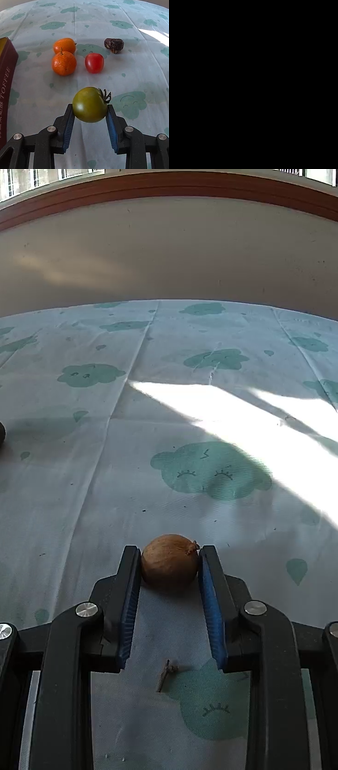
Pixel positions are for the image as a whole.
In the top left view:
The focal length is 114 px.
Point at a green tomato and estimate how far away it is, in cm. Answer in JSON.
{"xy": [89, 104], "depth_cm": 10.0}
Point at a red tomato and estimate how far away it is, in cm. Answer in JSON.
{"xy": [94, 62], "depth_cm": 17.6}
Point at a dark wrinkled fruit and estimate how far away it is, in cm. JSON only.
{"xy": [114, 45], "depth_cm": 19.9}
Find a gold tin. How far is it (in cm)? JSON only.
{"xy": [2, 85], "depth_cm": 14.3}
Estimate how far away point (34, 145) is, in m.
0.06
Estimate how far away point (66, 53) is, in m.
0.17
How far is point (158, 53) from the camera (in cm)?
23.0
